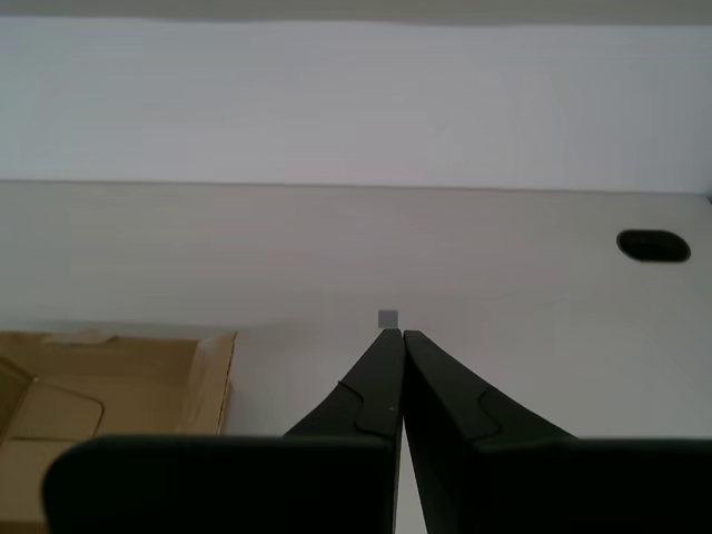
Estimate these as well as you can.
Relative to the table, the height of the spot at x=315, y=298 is 0 cm.
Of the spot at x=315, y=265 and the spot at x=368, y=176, the spot at x=315, y=265 is lower.
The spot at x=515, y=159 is 5 cm above the table.
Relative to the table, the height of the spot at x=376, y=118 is 12 cm.
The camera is 48 cm above the table.
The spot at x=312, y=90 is 17 cm above the table.
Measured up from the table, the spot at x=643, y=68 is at 19 cm.
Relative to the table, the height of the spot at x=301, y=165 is 4 cm.
